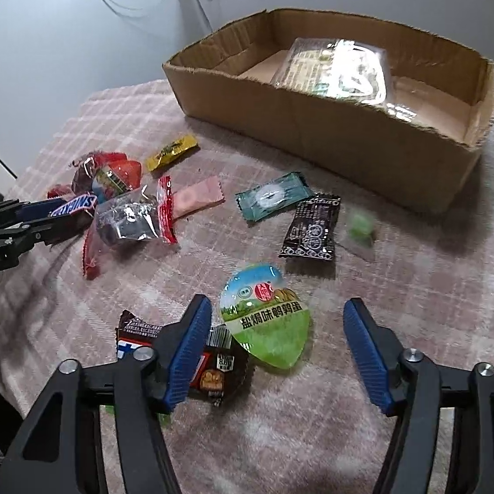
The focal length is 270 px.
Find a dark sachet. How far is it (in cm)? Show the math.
Location: (311, 233)
Edges: (290, 224), (334, 228)
Size in pixels = √((334 - 290)² + (228 - 224)²) = 44 px
True size ≈ 2.5 cm
Distance = focal length × true size / size in pixels = 270 × 2.5 / 44 = 15.3 cm
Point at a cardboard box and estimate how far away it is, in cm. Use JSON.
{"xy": [361, 131], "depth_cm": 12.5}
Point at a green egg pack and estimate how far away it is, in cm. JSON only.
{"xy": [267, 321], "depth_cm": 11.8}
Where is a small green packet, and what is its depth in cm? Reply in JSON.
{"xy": [361, 227], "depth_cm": 14.3}
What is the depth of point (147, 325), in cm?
12.4
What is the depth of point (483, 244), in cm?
13.2
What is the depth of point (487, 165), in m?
0.159
